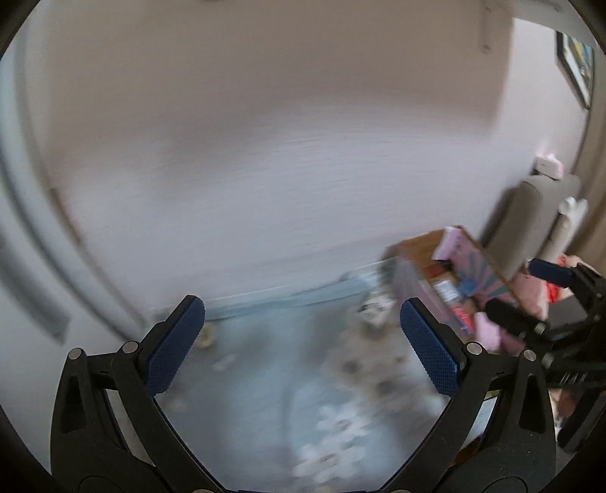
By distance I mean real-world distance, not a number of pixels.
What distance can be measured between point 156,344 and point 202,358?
0.375 m

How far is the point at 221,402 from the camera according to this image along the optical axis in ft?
1.032

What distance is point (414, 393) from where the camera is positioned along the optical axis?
1.031 ft

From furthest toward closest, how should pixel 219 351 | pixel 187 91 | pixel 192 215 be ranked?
pixel 219 351
pixel 192 215
pixel 187 91

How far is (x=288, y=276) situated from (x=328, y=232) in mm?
103

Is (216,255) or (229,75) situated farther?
(216,255)

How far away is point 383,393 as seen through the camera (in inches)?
12.79

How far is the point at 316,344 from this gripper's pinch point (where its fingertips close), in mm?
311

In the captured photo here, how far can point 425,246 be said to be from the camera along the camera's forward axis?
429 millimetres

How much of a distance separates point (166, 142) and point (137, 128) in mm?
38

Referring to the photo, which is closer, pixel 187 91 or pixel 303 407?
pixel 187 91

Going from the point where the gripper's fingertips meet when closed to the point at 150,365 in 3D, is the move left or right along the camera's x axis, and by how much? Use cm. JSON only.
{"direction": "left", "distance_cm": 5.1}

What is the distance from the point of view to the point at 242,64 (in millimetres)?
169

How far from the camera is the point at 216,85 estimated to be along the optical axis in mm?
175

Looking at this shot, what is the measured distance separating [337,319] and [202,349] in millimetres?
270

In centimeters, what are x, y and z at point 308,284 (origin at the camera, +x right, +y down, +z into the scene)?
(1.4, 7.0, 42.0)

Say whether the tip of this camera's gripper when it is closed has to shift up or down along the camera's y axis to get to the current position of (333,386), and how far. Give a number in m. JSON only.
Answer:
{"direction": "down", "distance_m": 0.206}

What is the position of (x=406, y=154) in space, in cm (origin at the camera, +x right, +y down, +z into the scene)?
(15.2, -13.1, 29.1)

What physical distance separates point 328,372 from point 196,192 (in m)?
0.352

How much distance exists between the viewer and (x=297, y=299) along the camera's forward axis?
1.429ft

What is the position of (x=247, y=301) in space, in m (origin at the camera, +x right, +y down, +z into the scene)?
(-0.097, 0.100, 0.406)

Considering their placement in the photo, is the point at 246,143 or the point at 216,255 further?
the point at 216,255

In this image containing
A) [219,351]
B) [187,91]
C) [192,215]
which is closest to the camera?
[187,91]

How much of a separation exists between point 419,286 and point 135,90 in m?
0.481

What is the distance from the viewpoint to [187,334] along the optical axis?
88 mm

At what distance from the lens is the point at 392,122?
0.825 feet

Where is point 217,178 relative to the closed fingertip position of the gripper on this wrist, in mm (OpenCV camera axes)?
(-95, -111, 112)
